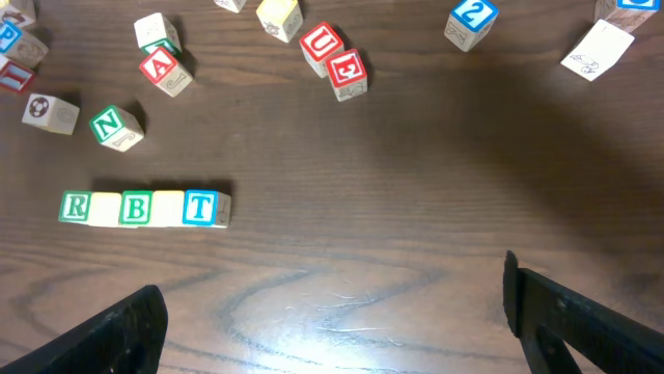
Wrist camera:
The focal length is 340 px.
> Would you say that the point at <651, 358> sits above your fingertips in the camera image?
no
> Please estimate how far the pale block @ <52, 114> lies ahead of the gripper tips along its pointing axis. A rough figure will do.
around 25 cm
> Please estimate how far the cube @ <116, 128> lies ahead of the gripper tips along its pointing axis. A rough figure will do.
around 23 cm
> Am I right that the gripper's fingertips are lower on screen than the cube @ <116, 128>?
yes
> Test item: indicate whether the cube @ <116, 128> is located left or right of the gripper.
left
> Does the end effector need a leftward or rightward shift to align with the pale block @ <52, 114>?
left
